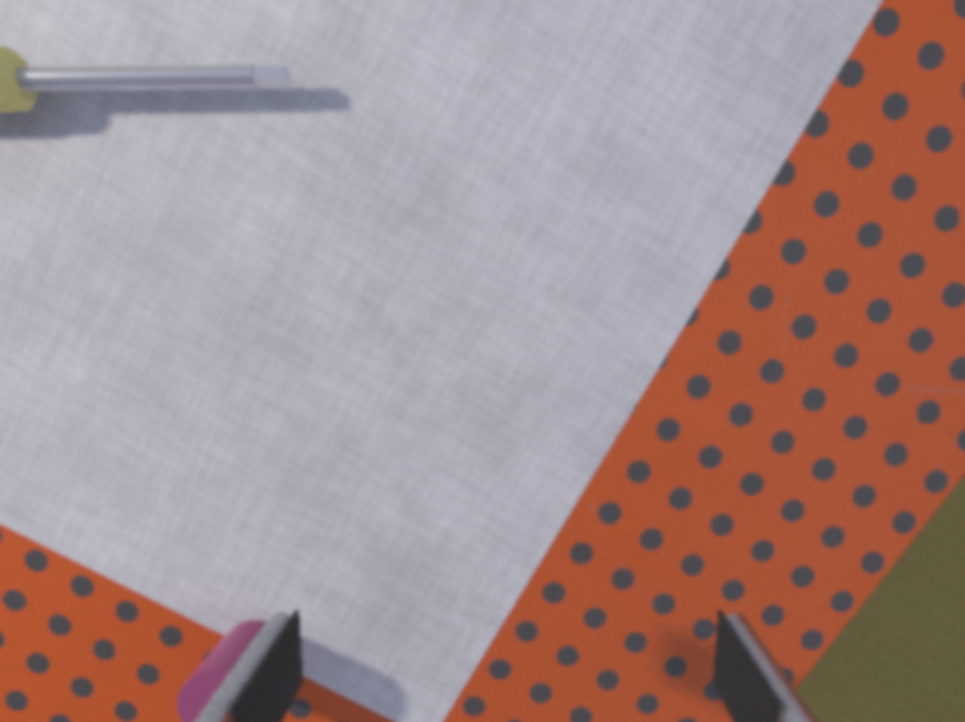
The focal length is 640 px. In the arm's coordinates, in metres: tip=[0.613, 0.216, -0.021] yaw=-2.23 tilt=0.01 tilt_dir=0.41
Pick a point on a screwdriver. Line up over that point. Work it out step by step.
Screwdriver: at (16, 84)
Where the gripper would land: (512, 528)
Error right in the image ≈ -0.149 m
Error up in the image ≈ 0.143 m
Image right, in the arm's axes = (cos(yaw), sin(yaw)) = (cos(-2.23), sin(-2.23)) = (-0.612, -0.790)
Image up, in the arm's axes = (-sin(yaw), cos(yaw)) = (0.790, -0.612)
Move = error right × image right + error up × image up = -0.149 × (-0.612, -0.790) + 0.143 × (0.790, -0.612) = (0.204, 0.030) m
New position = tip + move = (0.613, 0.216) + (0.204, 0.030) = (0.817, 0.246) m
Length of the move = √(0.204² + 0.030²) = 0.206 m
Already lined up (within 0.02 m)? 0.206 ≥ 0.02, so no
